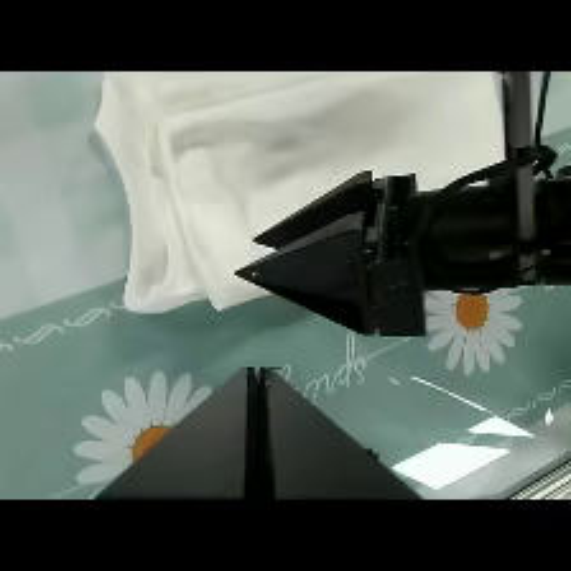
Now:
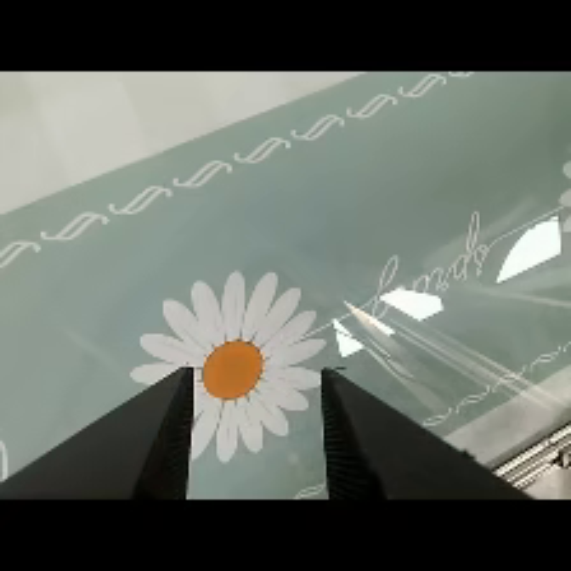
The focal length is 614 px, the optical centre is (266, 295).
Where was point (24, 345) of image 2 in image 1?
out of view
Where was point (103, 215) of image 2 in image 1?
[60, 324]
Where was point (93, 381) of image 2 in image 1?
[44, 452]
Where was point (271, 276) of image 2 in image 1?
[187, 375]
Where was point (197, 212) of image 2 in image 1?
[129, 325]
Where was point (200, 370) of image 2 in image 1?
[130, 449]
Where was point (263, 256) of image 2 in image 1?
[180, 359]
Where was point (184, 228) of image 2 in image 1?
[119, 336]
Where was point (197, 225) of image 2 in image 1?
[129, 334]
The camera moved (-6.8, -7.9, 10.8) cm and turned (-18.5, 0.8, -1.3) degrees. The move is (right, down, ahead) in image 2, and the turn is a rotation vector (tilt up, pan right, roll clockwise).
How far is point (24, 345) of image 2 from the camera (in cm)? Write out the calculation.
Same point in image 1: out of view, so can't triangulate
Estimated depth ≈ 30.0 cm
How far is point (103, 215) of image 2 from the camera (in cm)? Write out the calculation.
Same point in image 1: (60, 324)
Lens distortion: small
Without the rotation = (60, 324) rotated by (18.5, -0.8, 1.3) degrees = (44, 116)
Parallax in y = 116 − 215 = -99 px
Pixels from centre = 116 − 295 = -179 px
Depth = (focal length × move down − pixels from centre × move ahead) / parallax = (614 × (-7.9) − (-179) × 10.8) / (-99) = (-4850.6 − (-1933.2)) / (-99) = -2917.4 / (-99) = 29.5 cm
